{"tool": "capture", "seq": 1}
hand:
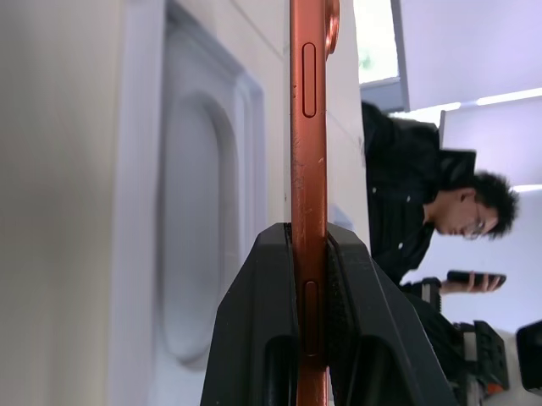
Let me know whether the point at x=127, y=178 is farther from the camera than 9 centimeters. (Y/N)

Y

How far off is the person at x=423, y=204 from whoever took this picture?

97.3 centimeters

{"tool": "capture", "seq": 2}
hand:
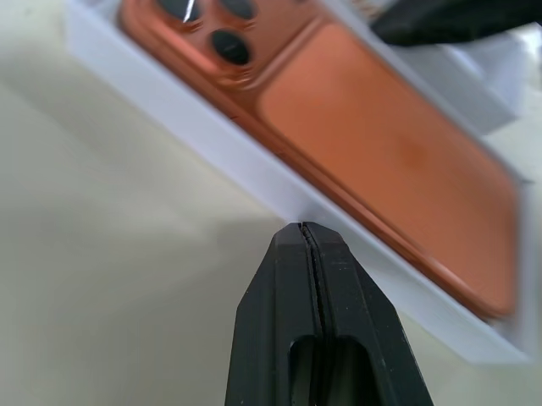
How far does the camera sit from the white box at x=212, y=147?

9.6 centimeters

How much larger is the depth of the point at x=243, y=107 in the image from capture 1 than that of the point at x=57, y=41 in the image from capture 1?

10.8 centimeters

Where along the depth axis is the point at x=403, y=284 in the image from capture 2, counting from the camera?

10.1 centimeters

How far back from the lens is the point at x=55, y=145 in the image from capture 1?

10.5 centimeters

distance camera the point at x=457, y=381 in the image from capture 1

22.3 centimeters

